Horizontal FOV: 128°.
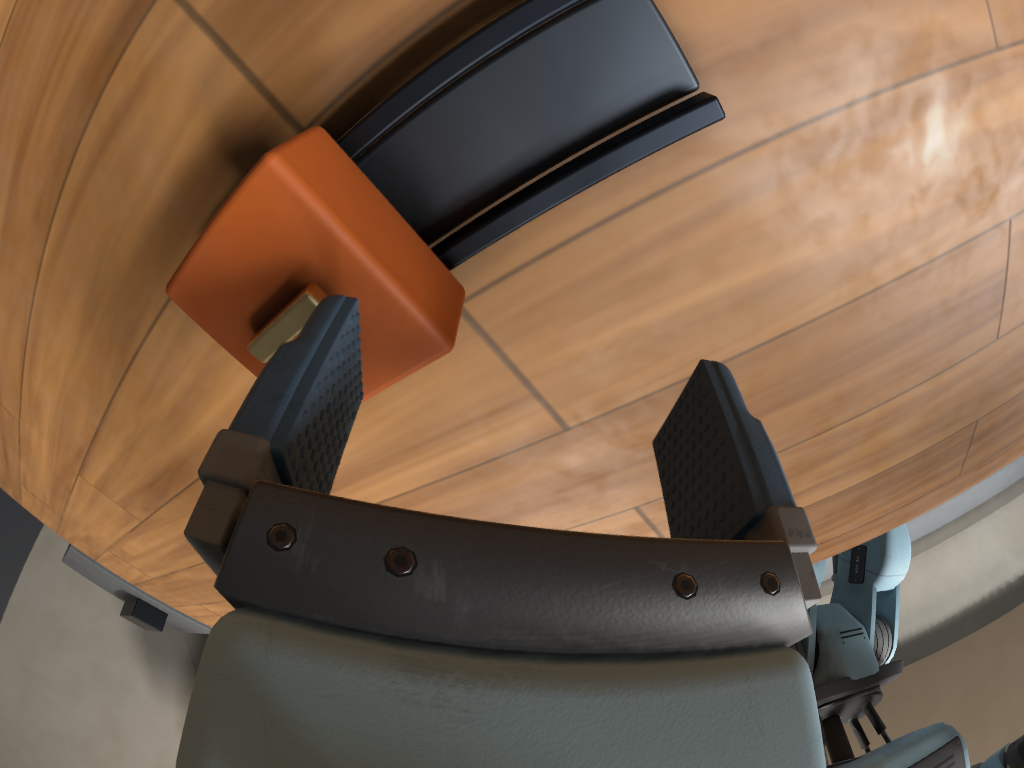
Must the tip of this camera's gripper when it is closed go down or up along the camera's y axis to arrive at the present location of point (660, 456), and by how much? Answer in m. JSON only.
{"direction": "down", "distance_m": 0.024}

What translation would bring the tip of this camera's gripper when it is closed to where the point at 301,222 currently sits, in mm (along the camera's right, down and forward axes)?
(-66, -46, -11)

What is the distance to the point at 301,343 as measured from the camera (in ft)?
0.315

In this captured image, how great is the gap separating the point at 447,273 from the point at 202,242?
0.092m

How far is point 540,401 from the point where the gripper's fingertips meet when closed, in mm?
136

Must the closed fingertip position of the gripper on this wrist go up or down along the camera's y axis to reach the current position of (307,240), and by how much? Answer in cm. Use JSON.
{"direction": "up", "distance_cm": 4.2}

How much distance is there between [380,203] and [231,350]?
0.081m

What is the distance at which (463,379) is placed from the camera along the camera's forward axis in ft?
0.843

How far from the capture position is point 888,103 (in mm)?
130

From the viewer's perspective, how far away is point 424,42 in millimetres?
139

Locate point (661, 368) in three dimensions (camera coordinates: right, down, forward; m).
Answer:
(0.083, -0.009, 0.246)

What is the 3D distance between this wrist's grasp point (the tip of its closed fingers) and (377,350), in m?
0.056

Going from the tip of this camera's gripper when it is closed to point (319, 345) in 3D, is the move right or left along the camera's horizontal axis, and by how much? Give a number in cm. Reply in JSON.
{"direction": "left", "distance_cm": 4.7}

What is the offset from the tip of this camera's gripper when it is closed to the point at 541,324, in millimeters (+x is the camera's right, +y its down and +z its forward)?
(11, -28, 98)

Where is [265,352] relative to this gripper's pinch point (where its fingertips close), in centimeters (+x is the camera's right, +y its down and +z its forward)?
(-9.0, -0.9, 1.4)

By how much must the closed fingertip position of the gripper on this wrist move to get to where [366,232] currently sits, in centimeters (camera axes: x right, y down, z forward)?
(-4.9, -4.6, 0.2)

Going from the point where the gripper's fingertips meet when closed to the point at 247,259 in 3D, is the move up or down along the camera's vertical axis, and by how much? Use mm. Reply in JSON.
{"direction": "up", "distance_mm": 39}

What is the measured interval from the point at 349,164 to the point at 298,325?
0.059m

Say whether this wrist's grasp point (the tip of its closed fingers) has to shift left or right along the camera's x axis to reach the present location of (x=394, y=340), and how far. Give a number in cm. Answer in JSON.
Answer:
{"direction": "left", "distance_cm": 4.3}

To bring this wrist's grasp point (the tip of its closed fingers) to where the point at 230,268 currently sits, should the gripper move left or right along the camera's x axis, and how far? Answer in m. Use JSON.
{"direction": "left", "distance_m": 0.098}
